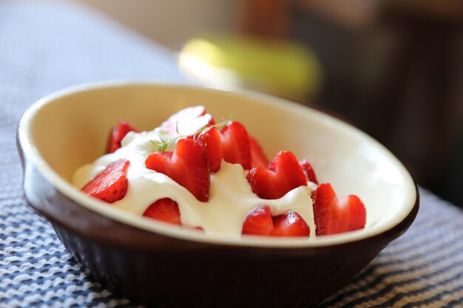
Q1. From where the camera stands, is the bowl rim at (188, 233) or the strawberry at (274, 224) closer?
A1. Looks like the bowl rim.

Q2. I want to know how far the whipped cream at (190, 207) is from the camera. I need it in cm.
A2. The whipped cream at (190, 207) sits about 35.4 centimeters away.

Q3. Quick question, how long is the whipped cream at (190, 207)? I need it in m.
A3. Somewhere around 0.096 meters.

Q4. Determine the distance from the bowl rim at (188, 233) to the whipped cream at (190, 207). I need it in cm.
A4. roughly 4.9 centimeters

